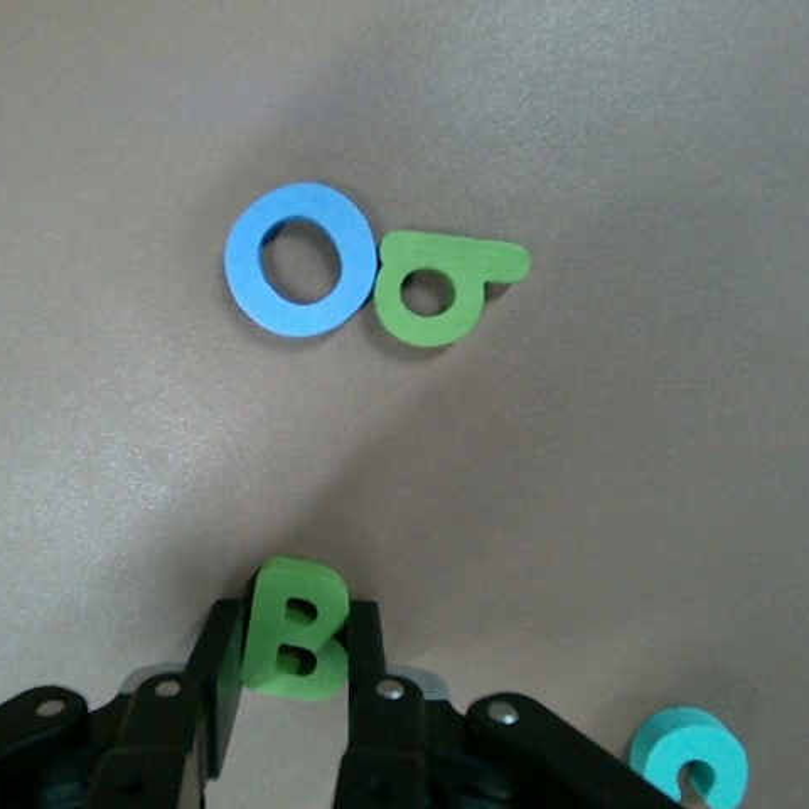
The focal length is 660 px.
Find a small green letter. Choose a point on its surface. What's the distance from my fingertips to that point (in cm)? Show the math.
Where the fingertips would meet: pixel (294, 658), depth ≈ 16.4 cm
Small green letter: pixel (471, 262), depth ≈ 14.1 cm
Ahead = object depth − fingertip depth = 14.1 − 16.4 = -2.3 cm
Right of the fingertips ≈ 4.0 cm
Down from the fingertips ≈ -9.5 cm
Distance = √(ahead² + right² + down²) = √((-2.3)² + 4.0² + (-9.5)²) = 10.6 cm
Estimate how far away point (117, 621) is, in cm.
15.8
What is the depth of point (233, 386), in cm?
15.1
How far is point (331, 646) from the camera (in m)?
0.149
